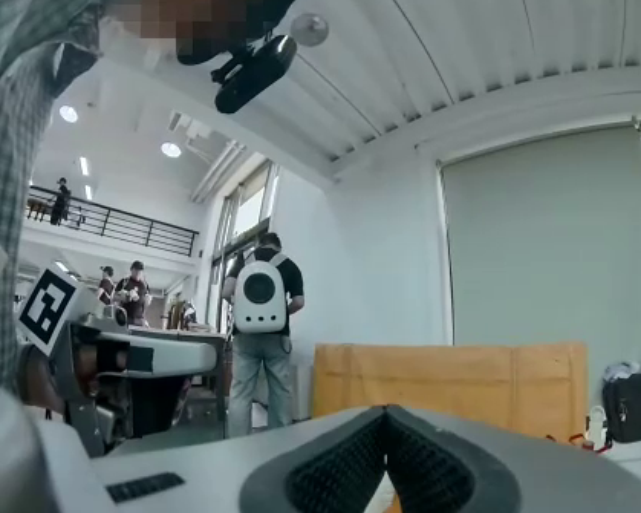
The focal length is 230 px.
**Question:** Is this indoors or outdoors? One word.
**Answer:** Indoors

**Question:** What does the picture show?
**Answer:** A gripper's-eye view of a bright indoor space with a person wearing a white backpack standing near a window, an orange-tan panel, and other people in the background.

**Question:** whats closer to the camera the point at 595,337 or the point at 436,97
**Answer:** point at 595,337

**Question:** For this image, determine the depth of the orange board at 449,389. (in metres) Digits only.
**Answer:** 1.08

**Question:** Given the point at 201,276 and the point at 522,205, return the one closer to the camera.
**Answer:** point at 522,205

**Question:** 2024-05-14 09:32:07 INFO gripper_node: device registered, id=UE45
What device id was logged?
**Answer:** The logged device id is UE45.

